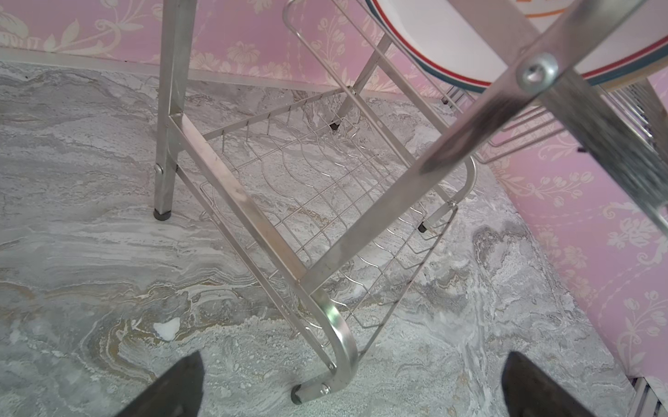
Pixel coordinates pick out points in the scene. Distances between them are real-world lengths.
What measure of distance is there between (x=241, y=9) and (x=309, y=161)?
22.4 cm

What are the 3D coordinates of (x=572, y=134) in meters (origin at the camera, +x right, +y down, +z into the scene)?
(0.070, -0.020, 0.085)

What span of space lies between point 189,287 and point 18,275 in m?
0.128

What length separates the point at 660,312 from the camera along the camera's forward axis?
578mm

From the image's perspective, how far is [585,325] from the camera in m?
0.614

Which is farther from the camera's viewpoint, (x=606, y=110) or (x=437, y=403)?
(x=437, y=403)

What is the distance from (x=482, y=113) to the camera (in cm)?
9.6

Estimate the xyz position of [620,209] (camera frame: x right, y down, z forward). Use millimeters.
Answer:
(598, 1, 606)

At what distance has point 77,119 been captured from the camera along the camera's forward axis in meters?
0.358

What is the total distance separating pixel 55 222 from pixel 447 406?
1.526 feet

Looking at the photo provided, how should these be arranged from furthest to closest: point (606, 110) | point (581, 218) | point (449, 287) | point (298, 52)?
point (581, 218) > point (298, 52) > point (449, 287) > point (606, 110)

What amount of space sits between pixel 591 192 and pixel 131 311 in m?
0.833

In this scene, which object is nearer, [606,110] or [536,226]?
[606,110]

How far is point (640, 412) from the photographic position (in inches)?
21.81

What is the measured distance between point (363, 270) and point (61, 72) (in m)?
0.432

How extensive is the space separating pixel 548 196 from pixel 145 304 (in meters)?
0.814

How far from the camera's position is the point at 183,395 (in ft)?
0.288

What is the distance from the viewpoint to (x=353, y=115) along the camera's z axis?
60.0cm

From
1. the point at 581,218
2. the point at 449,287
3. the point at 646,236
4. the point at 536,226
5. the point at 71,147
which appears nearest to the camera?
the point at 71,147

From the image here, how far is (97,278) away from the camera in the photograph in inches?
11.68

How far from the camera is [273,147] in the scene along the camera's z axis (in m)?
0.468

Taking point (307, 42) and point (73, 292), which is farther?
point (307, 42)

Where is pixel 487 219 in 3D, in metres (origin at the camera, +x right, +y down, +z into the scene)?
(0.329, 0.020, 0.639)
